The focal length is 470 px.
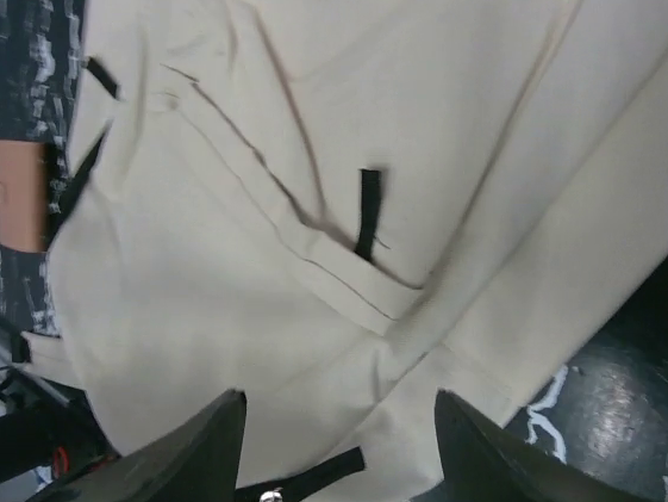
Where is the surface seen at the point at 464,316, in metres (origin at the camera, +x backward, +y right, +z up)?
(-0.225, 0.064, -0.032)

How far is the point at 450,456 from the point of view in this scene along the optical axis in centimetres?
11.3

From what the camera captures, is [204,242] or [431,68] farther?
[204,242]

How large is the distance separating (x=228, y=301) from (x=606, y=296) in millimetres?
214

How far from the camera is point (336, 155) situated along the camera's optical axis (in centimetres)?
23.0

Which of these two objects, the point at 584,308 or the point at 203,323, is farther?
the point at 203,323

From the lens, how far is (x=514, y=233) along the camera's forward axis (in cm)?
19.8

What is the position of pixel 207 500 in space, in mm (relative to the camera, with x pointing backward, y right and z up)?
(-98, -27, -53)

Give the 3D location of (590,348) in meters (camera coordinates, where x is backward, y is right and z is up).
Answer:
(-0.204, 0.115, -0.044)

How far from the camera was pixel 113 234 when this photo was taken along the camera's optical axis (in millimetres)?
369

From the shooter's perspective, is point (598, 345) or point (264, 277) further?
point (264, 277)

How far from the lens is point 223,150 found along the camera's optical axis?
276 millimetres

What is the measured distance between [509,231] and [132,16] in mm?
267

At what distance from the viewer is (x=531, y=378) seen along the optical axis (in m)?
0.216

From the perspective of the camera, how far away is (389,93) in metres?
0.203

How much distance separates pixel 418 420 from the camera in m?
0.252

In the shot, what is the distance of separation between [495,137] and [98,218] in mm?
320

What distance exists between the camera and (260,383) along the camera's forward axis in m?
0.295

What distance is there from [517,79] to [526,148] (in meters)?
0.026

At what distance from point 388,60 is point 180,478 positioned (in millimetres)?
175

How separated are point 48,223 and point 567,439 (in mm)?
425
